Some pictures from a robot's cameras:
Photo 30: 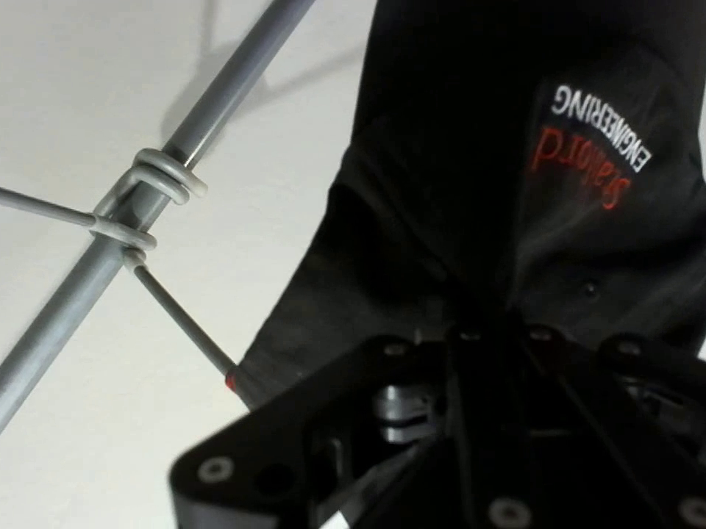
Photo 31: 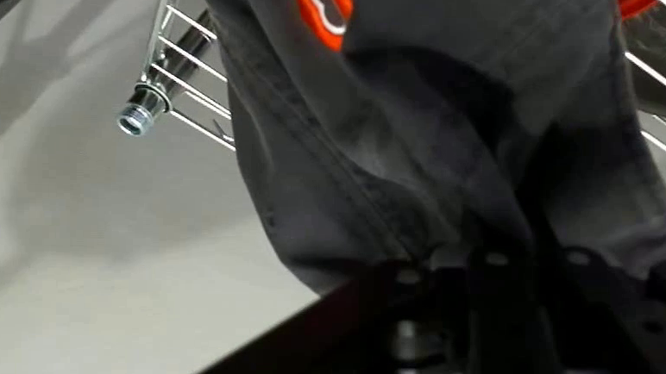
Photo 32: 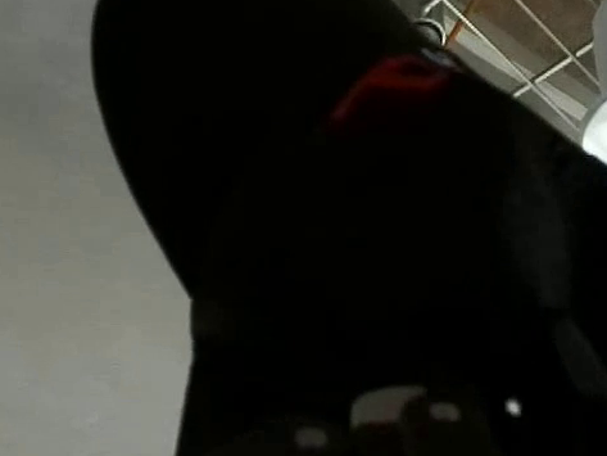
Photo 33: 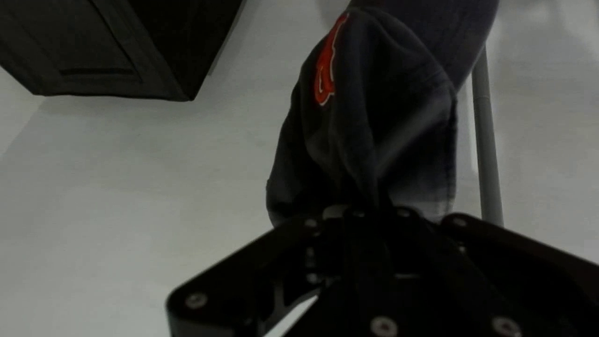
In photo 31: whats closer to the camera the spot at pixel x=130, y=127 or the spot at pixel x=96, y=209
the spot at pixel x=130, y=127
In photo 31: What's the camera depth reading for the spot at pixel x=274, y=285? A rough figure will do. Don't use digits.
twenty-nine inches
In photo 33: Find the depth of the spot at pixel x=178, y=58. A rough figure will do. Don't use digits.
twenty-nine inches
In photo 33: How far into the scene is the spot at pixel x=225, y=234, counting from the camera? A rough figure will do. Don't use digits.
twenty-nine inches
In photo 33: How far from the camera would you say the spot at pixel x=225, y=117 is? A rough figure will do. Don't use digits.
thirty-six inches
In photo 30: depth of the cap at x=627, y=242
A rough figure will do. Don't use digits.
seven inches
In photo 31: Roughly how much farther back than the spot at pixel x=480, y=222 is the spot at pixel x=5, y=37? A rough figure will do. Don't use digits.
twenty-six inches
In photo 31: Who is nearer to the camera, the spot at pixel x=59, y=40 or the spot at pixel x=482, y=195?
the spot at pixel x=482, y=195
